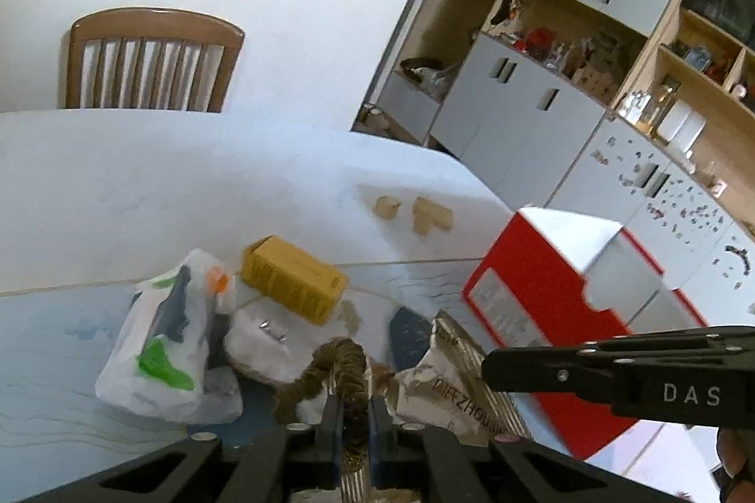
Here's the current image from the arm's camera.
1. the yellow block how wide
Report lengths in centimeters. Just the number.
4.2
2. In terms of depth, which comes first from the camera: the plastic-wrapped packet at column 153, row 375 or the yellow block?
plastic-wrapped packet
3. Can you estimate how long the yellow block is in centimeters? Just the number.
7.8
